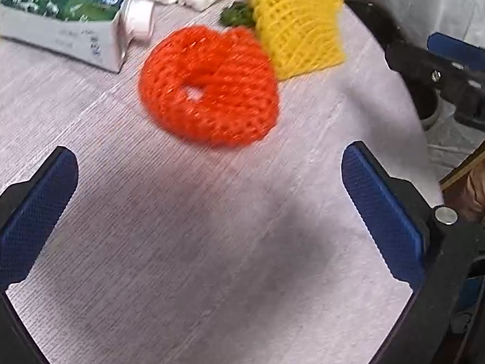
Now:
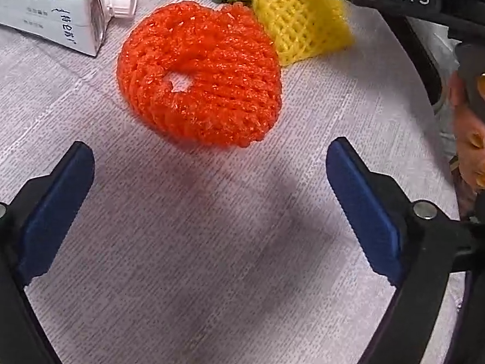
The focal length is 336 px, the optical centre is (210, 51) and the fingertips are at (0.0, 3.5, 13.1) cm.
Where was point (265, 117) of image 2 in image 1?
[265, 120]
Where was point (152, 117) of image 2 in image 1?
[171, 121]
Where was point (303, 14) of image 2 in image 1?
[300, 34]
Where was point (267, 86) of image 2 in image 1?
[266, 95]
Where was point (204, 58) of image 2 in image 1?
[212, 72]
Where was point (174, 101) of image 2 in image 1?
[189, 106]
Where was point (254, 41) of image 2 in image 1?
[254, 57]
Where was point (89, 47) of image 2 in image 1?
[113, 65]
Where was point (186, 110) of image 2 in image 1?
[199, 113]
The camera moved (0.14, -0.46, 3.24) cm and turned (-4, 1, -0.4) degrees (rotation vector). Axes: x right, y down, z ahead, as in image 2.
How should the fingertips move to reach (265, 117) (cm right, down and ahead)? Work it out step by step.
Match in image 1: (265, 120)
Lens distortion: small
With the camera's turn undone = (265, 120) rotated by (4, -1, 0.4) degrees = (258, 96)
Shift in y = 96 - 117 = -21 px
Pixels from centre = 96 - 51 = 45 px
Depth = (focal length * move down - pixels from centre * move ahead) / shift = (336 * (-0.46) - 45 * 3.24) / (-21) = (-154.56 - 145.8) / (-21) = -300.36 / (-21) = 14.3 cm
Right of the camera = (x - centre x) * depth / focal length = (265 - 210) * 14.3 / 336 = 2.3 cm
Down from the camera = (y - centre y) * depth / focal length = (117 - 51) * 14.3 / 336 = 2.8 cm
Offset = (right, down, depth) - fingertips = (2.3, 2.8, 14.3) - (0.0, 3.5, 13.1) = (2.3, -0.7, 1.2) cm
Would the fingertips close on that exact spot? maybe
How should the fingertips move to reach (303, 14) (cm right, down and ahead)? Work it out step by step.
Match in image 1: (300, 34)
Lens distortion: small
With the camera's turn undone = (300, 34) rotated by (4, -1, 0.4) degrees = (294, 11)
Shift in x = 294 - 303 = -9 px, too small to triangulate
Depth: about 21.2 cm
Right of the camera: about 6.1 cm
Down from the camera: about -2.4 cm
Offset = (right, down, depth) - fingertips = (6.1, -2.4, 21.2) - (0.0, 3.5, 13.1) = (6.1, -5.9, 8.1) cm
Would the fingertips close on that exact spot? no
